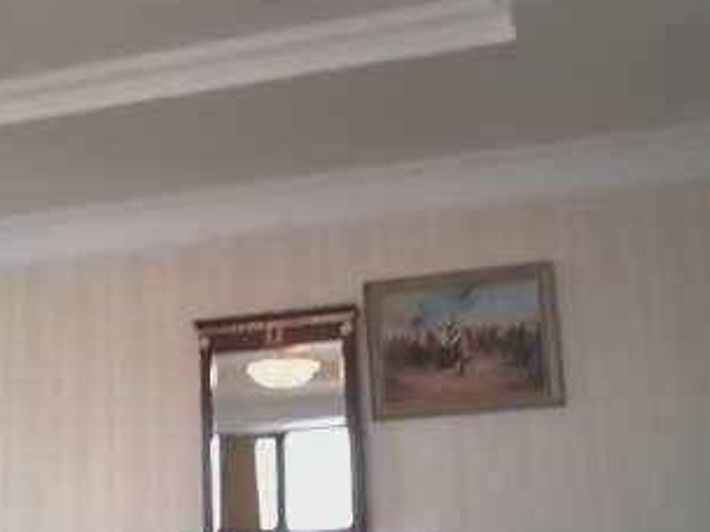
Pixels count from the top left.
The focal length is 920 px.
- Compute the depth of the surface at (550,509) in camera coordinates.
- 11.3 feet
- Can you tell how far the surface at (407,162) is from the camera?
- 12.7 feet
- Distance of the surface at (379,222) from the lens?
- 12.8 feet
